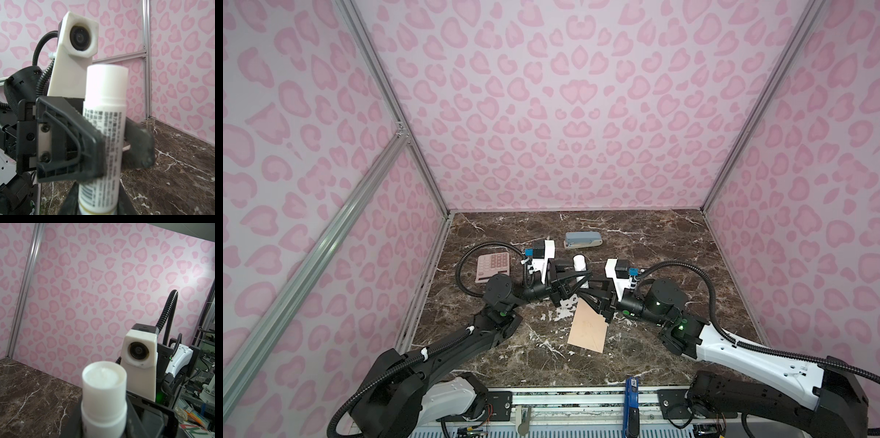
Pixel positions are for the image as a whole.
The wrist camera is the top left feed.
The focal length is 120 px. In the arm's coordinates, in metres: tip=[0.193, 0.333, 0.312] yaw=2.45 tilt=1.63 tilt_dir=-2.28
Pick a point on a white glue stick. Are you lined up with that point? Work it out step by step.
White glue stick: at (104, 112)
Spot straight below the gripper: (94, 178)
Error right in the image ≈ 0.015 m
Error up in the image ≈ -0.011 m (measured parallel to the ground, though from here the point appears above the landing spot)
Image right, in the arm's axes = (cos(yaw), sin(yaw)) = (cos(2.45), sin(2.45)) = (-0.770, 0.638)
Image up, in the arm's axes = (-sin(yaw), cos(yaw)) = (-0.638, -0.770)
Move = error right × image right + error up × image up = 0.015 × (-0.770, 0.638) + (-0.011) × (-0.638, -0.770) = (-0.005, 0.018) m
Target = tip + move = (0.193, 0.333) + (-0.005, 0.018) = (0.188, 0.351) m
Distance to move = √((-0.005)² + 0.018²) = 0.019 m
Lined up (within 0.02 m)? 0.019 < 0.02, so yes
